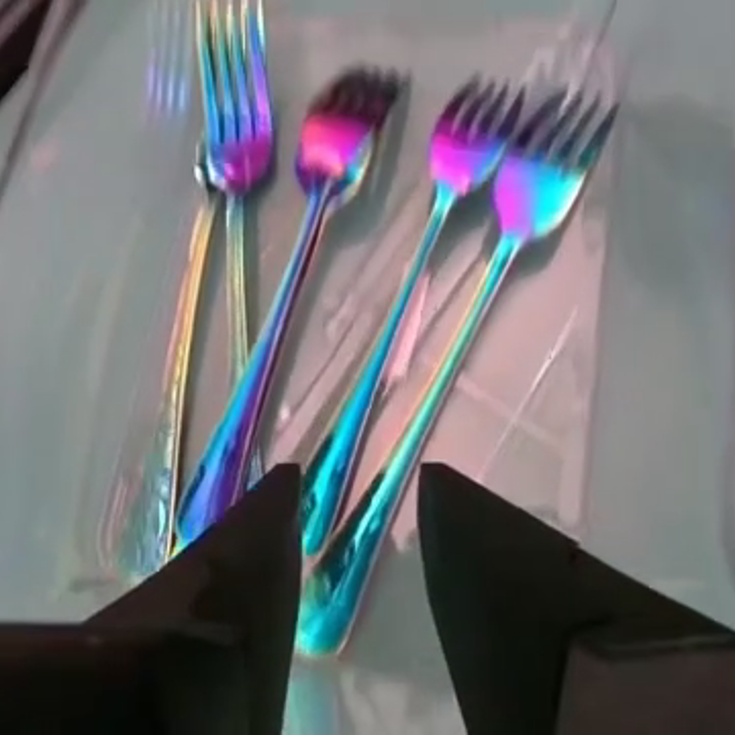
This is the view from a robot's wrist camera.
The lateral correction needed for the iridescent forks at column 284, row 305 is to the left.
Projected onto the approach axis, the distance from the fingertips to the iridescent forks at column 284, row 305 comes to 114 mm.
